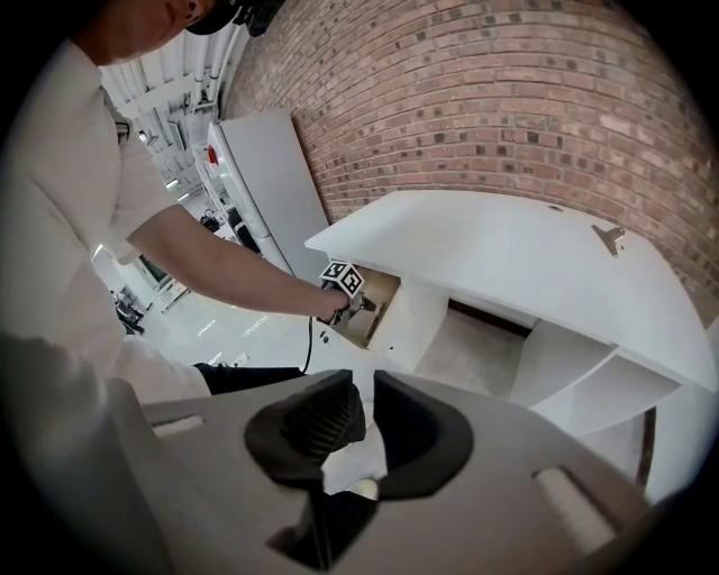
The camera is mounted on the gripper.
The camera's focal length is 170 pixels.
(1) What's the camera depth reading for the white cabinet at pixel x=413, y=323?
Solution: It's about 59.6 cm away.
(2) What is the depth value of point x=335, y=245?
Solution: Estimated at 50.2 cm.
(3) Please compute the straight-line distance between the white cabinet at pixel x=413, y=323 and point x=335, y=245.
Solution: Looks like 38.8 cm.
